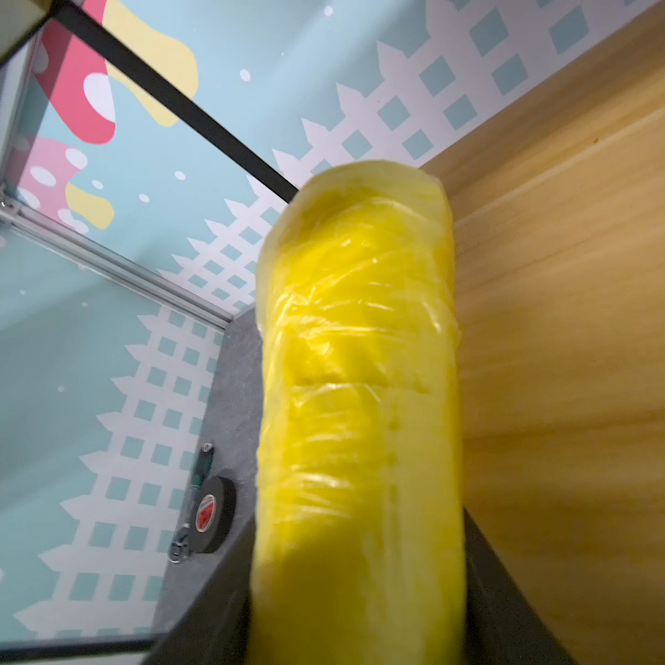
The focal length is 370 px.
Input: Estimate the distance between the camera and the yellow roll at pixel (361,374).
Output: 8.0 cm
Input: Gripper needs to face the yellow roll at pixel (361,374). What's the shift across and up/down?
Output: right by 0.1 cm; up by 4.3 cm
